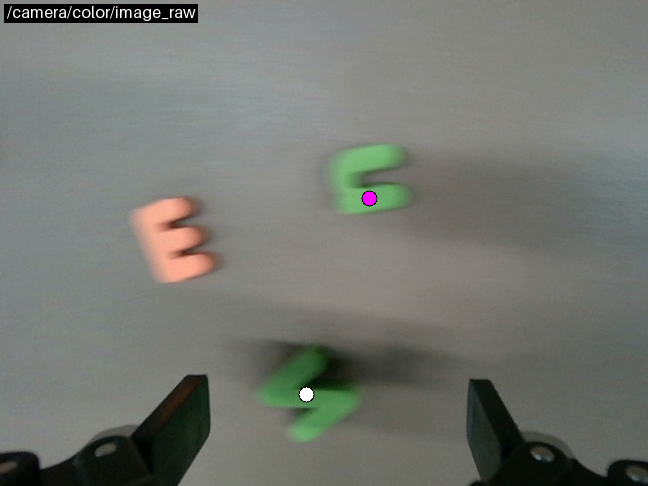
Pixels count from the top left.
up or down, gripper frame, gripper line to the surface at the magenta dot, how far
up by 75 millimetres
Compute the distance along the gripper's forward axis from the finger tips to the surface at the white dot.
9 millimetres
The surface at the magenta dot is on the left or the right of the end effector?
right
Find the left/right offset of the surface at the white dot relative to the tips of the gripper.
left by 13 millimetres
